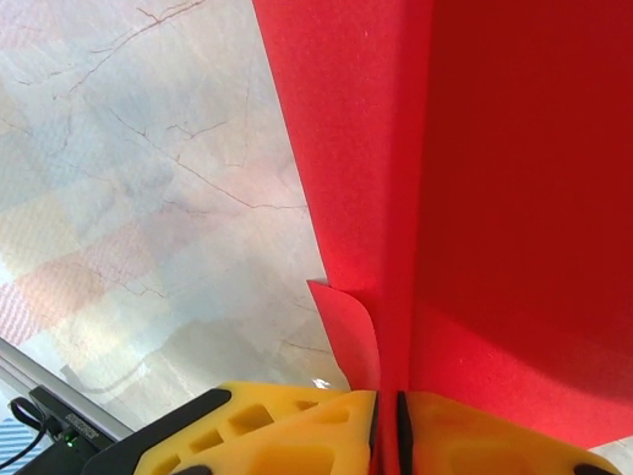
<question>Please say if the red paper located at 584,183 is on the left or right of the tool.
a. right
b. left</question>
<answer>a. right</answer>
